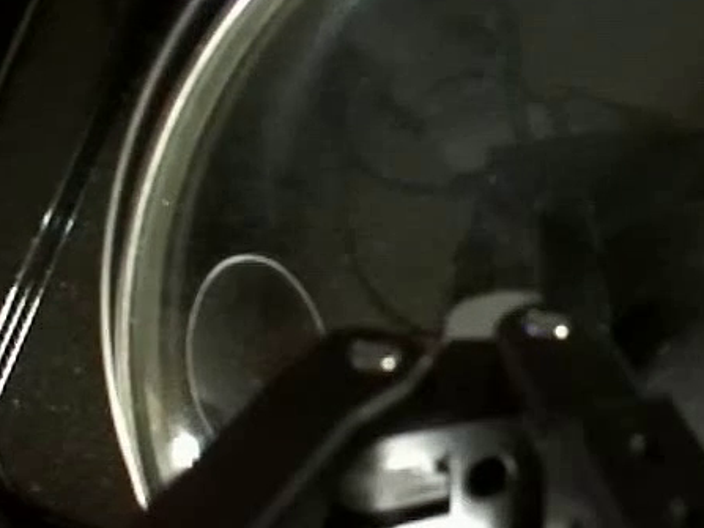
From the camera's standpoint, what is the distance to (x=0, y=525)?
1.026 ft

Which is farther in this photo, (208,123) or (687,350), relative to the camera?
(208,123)

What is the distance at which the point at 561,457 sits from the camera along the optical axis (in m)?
0.101

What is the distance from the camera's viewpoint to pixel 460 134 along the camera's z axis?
0.650 feet

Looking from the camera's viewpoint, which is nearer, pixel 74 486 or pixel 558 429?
pixel 558 429

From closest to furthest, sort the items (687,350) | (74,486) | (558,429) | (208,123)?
1. (558,429)
2. (687,350)
3. (208,123)
4. (74,486)

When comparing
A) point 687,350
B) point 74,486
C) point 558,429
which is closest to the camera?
point 558,429

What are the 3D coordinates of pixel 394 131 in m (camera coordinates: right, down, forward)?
(0.007, -0.023, 0.199)

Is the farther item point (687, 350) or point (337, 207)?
point (337, 207)

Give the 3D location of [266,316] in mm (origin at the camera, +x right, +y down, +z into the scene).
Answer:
(-14, 9, 204)

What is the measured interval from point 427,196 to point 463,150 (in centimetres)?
1.0

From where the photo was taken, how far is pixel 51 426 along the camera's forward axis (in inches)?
12.23

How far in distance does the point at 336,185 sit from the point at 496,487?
0.089 m

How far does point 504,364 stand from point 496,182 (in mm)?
80

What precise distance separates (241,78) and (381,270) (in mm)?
42

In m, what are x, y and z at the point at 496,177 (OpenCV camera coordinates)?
(0.025, -0.015, 0.199)

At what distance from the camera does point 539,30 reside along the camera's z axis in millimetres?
193

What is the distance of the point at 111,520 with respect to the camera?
0.316 m

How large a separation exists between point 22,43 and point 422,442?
20.5cm

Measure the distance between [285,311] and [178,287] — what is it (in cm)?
1.9

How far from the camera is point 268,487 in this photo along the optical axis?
0.104m

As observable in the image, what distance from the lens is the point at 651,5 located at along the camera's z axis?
0.623 ft

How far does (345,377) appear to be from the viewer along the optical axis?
4.71 inches
